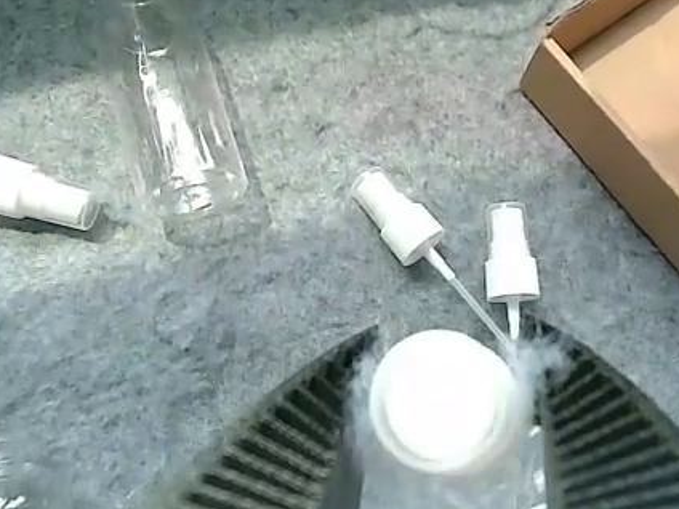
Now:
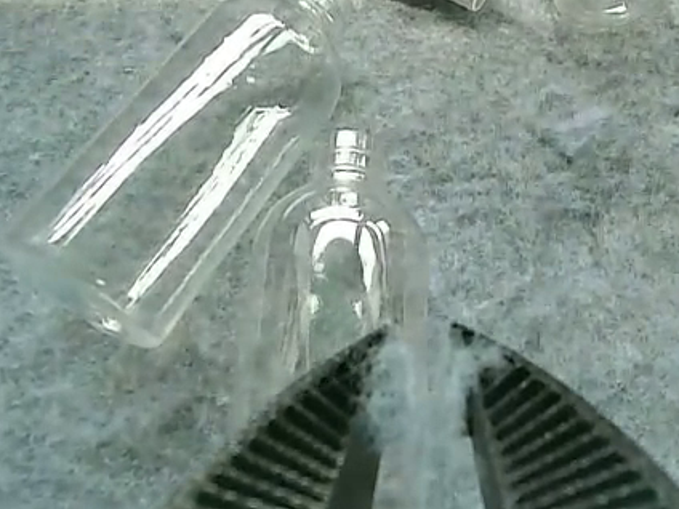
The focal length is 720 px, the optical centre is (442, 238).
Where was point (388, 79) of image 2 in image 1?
[25, 313]
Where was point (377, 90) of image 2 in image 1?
[17, 327]
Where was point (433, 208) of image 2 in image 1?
[83, 422]
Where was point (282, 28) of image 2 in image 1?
out of view
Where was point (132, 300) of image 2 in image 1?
out of view
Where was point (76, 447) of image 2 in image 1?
out of view
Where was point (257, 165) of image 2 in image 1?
out of view
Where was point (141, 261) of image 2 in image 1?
out of view
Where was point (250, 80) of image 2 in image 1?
out of view
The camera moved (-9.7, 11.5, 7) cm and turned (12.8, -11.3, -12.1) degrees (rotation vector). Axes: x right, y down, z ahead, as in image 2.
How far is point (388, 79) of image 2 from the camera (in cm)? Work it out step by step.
Match in image 1: (25, 313)
Lens distortion: small
With the camera's turn undone = (25, 313) rotated by (-12.8, 11.3, 12.1) degrees = (164, 395)
Parallax in y = 395 - 79 = 316 px
Pixels from centre = 395 - 238 = 157 px
Depth = (focal length * move down - pixels from centre * move ahead) / parallax = (720 * 11.5 - 157 * 7) / 316 = (8280 - 1099) / 316 = 7181 / 316 = 22.7 cm
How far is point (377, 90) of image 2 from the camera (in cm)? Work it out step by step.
Match in image 1: (17, 327)
Lens distortion: small
With the camera's turn undone = (17, 327) rotated by (-12.8, 11.3, 12.1) degrees = (153, 406)
Parallax in y = 406 - 90 = 316 px
Pixels from centre = 406 - 238 = 168 px
Depth = (focal length * move down - pixels from centre * move ahead) / parallax = (720 * 11.5 - 168 * 7) / 316 = (8280 - 1176) / 316 = 7104 / 316 = 22.5 cm
